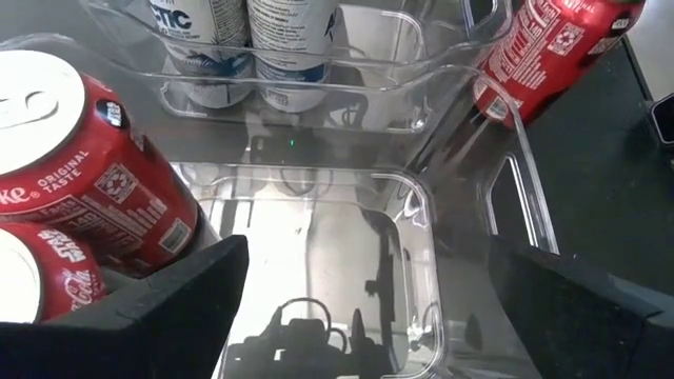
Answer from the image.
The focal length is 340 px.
how far up or down should you move the gripper, in its own frame, to line up on the white-labelled can at (291, 24)? Tell me briefly. 8.0 centimeters up in the wrist view.
I want to know how far the white-labelled can at (291, 24) is from the camera. Tell me briefly. 19.9 centimeters from the camera.
Does the white-labelled can at (291, 24) lie left or right of the jaws? Tell me briefly. Should be left.
